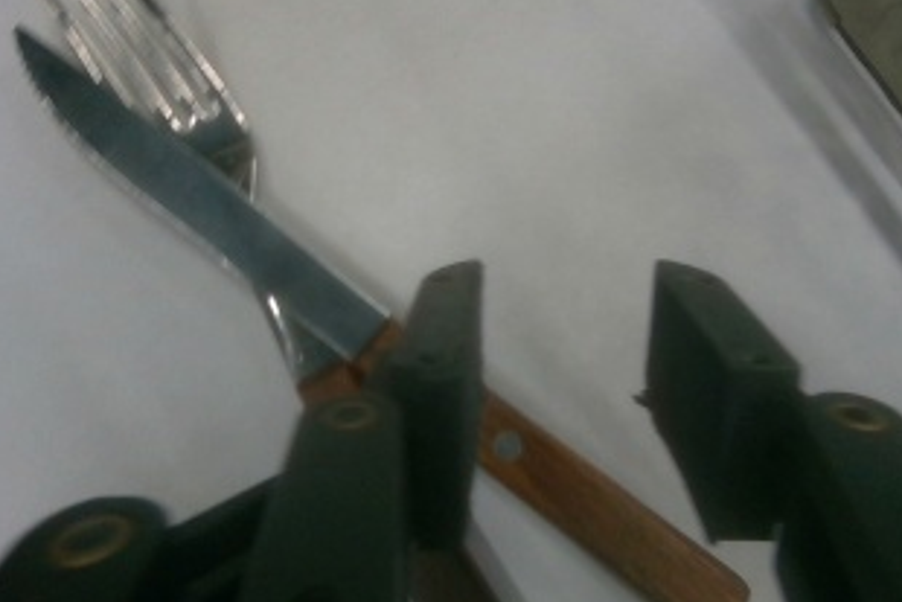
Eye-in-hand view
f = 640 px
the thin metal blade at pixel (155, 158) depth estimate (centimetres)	14
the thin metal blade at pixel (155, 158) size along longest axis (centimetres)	11
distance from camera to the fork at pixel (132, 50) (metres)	0.15
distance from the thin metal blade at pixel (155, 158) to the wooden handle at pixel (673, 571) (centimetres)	15
